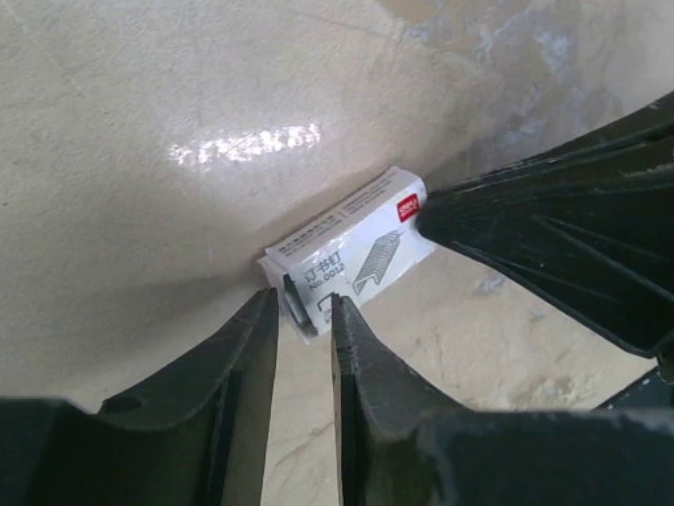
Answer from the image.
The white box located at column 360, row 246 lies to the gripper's right.
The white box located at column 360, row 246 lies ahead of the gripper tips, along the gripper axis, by 22 mm.
